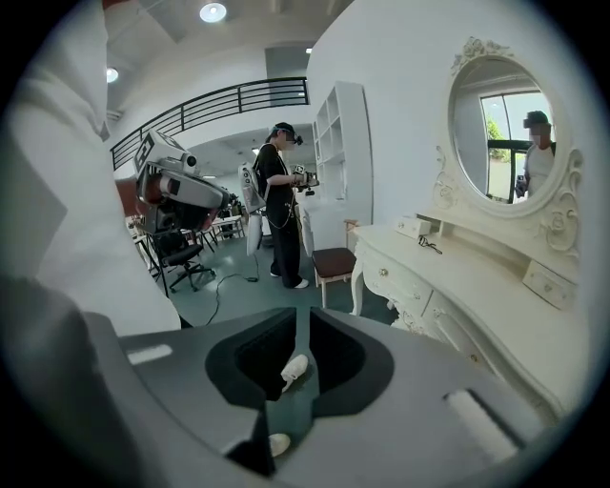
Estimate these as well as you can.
Pick the farther one: the spot at (293,229) or the spot at (399,205). Use a full sentence.
Of the spot at (293,229) and the spot at (399,205), the one farther from the camera is the spot at (293,229).
Pick the farther one: the spot at (267,116) or the spot at (179,257). Use a full sentence.
Of the spot at (267,116) and the spot at (179,257), the one farther from the camera is the spot at (267,116).
Pick the farther one: the spot at (194,223) or the spot at (185,310). Use a full sentence.
Of the spot at (194,223) and the spot at (185,310), the one farther from the camera is the spot at (185,310).
Along the viewing direction, how far away is the spot at (237,284)? Use a full sentence.
The spot at (237,284) appears at a camera distance of 162 cm.
I need the actual distance from the spot at (267,116) to the spot at (185,310), not the on-screen one. Use a full sentence.
The direct distance between the spot at (267,116) and the spot at (185,310) works out to 355 cm.
